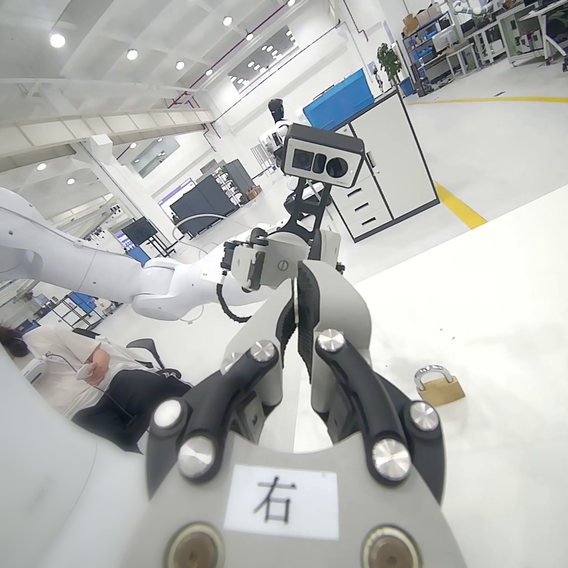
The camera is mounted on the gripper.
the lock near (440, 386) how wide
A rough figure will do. 5 cm.
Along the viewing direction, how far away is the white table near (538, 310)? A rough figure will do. 31 cm.
